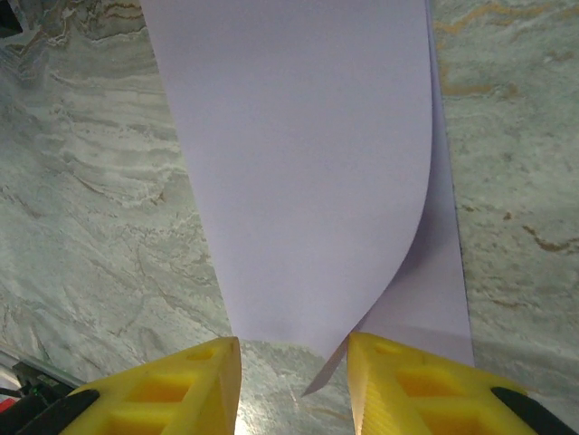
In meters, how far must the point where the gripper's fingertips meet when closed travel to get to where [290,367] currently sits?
0.074

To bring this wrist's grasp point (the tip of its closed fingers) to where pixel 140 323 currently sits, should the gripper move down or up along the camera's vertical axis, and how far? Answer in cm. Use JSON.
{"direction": "down", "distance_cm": 3.3}

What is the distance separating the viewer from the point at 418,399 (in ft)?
0.199

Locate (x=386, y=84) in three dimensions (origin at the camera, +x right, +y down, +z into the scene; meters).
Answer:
(0.026, -0.036, 0.096)

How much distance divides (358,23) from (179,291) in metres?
0.152

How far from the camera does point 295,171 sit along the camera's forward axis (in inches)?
4.78

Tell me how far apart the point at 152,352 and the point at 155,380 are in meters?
0.182

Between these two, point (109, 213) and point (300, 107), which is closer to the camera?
point (300, 107)

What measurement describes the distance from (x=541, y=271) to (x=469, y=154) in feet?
0.118

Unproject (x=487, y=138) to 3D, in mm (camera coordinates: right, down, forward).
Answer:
(49, -20, 87)

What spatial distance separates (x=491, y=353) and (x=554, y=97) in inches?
2.91

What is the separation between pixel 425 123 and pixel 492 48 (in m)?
0.022

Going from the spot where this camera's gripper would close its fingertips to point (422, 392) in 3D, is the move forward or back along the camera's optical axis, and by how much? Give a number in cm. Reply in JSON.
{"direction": "back", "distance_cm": 2.0}

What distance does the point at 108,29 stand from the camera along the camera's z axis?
0.147m

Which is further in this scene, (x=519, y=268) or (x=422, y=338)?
(x=422, y=338)

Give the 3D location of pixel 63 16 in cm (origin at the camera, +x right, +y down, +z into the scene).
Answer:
(-10.4, -9.2, 16.0)

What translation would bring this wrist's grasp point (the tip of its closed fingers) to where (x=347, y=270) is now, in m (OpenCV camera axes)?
(0.019, -0.017, 0.030)

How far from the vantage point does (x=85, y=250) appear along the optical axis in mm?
233

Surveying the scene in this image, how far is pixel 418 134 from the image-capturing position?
0.314 ft

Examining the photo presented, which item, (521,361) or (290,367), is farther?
(290,367)

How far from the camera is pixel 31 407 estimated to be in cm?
36.7

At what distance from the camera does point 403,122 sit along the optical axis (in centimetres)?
9.7

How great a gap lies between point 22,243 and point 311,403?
27.7cm

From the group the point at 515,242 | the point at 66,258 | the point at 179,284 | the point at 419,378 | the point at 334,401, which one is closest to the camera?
the point at 419,378

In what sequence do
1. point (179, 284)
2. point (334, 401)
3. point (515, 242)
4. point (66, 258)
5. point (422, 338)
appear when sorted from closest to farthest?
point (515, 242)
point (422, 338)
point (334, 401)
point (179, 284)
point (66, 258)

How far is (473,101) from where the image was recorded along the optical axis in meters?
0.086

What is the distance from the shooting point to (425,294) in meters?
0.111
